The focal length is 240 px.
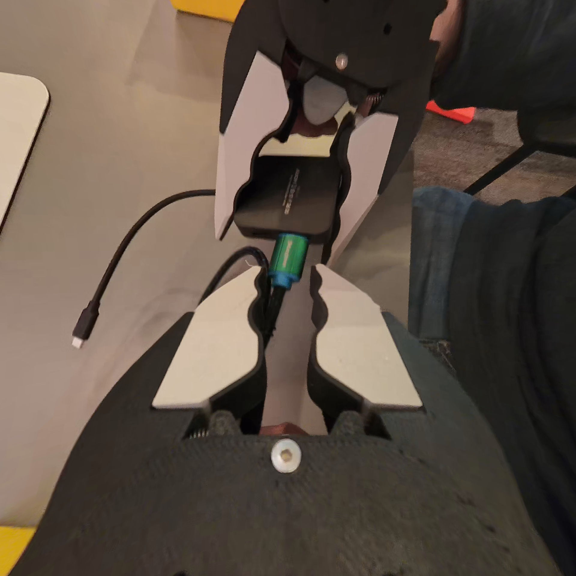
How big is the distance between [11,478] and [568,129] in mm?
564

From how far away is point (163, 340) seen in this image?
81mm

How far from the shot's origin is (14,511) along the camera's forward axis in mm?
189

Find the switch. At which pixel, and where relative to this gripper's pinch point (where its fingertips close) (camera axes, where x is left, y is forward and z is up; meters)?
(290,193), offset (-0.001, 0.008, 0.048)

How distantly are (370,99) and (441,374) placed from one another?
0.488 feet

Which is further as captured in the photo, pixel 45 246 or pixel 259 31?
pixel 45 246

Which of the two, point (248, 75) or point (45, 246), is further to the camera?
point (45, 246)

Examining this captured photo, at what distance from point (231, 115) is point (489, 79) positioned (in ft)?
0.738

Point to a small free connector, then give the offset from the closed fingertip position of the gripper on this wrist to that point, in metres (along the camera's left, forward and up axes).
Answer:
[82,324], offset (0.147, 0.031, -0.036)

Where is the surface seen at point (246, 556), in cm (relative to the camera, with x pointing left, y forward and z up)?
(0.6, 3.8, -4.2)

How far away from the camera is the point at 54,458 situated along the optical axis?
19.8 cm

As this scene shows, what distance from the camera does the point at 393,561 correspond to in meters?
0.037

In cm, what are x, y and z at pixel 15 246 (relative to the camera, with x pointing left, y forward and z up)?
(26.2, 23.2, 4.0)

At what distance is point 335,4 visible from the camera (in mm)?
107

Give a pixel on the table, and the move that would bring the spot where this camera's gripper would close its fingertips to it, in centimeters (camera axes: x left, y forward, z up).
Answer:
[109,156], offset (19.1, 11.5, 13.0)

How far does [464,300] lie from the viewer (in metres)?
0.252

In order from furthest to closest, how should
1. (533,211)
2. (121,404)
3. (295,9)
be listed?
1. (533,211)
2. (295,9)
3. (121,404)

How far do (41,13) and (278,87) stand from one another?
408 millimetres

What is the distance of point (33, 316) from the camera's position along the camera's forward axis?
0.721ft

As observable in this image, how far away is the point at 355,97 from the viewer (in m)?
0.126
